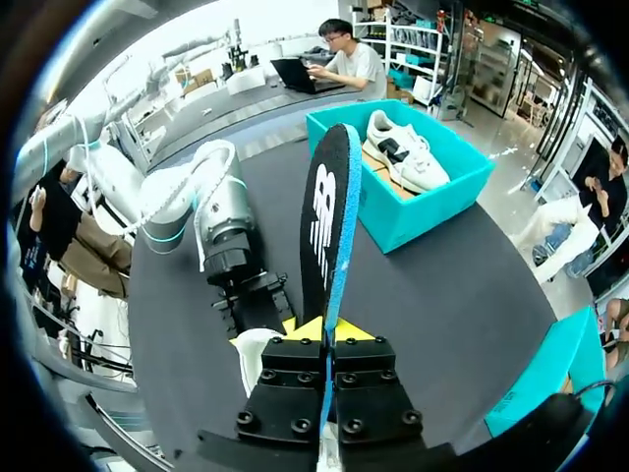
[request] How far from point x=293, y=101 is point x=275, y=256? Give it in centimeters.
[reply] 91.9 cm
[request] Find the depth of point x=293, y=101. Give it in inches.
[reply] 35.3 in
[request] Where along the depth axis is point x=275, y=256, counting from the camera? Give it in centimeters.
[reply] 39.8 cm
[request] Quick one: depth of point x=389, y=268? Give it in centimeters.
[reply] 37.0 cm
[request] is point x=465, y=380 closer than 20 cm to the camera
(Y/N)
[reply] N
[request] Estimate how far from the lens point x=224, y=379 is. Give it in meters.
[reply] 0.269 m
